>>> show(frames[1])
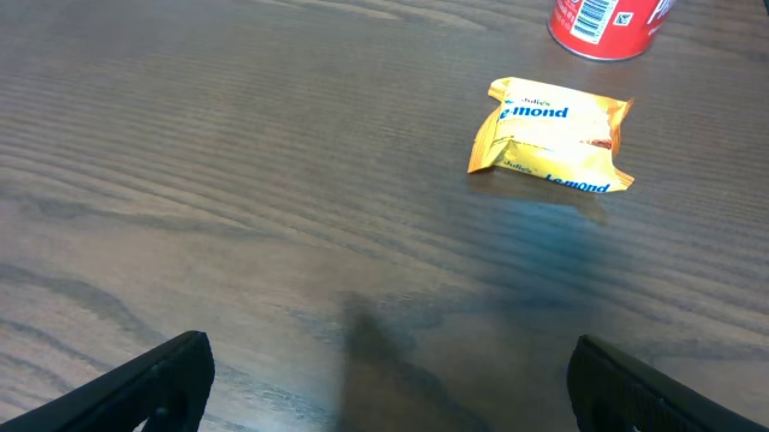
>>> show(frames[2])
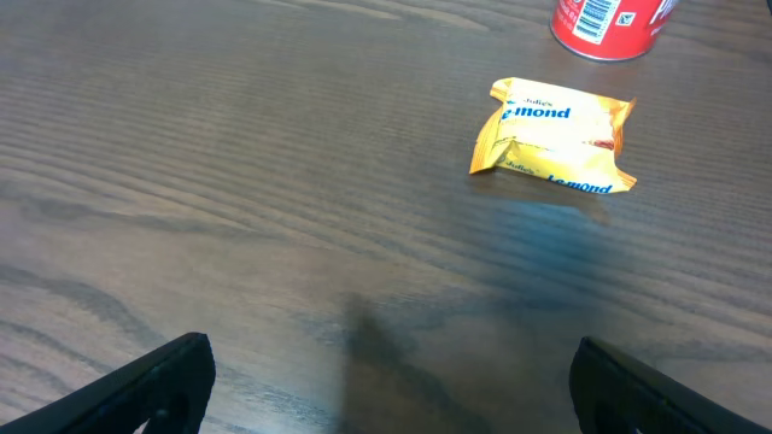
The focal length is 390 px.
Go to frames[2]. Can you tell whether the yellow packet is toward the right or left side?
Right

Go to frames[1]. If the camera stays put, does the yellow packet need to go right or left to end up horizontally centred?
Left

